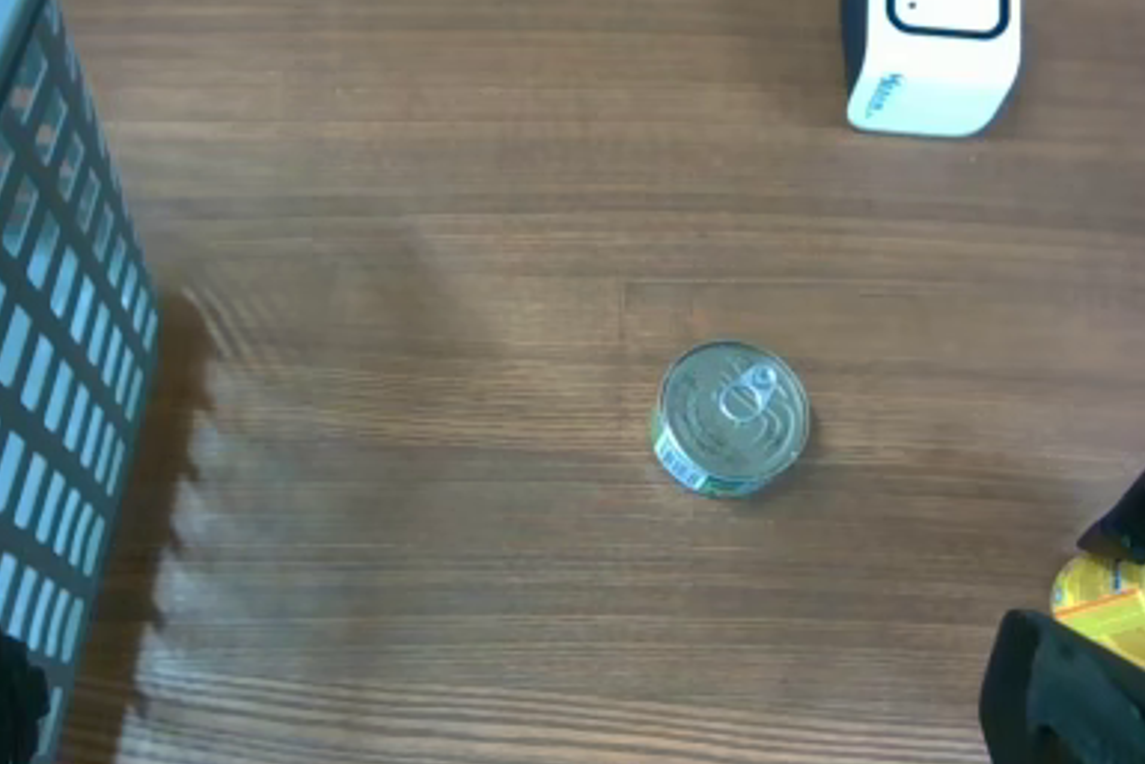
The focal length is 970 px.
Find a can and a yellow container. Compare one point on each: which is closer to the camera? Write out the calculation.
Can: at (730, 405), depth: about 48.0 cm
Yellow container: at (1128, 604), depth: about 38.0 cm
Depths: 38.0 < 48.0
Answer: yellow container
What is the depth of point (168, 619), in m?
0.46
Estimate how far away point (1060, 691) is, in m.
0.08
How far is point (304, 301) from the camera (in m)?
0.54
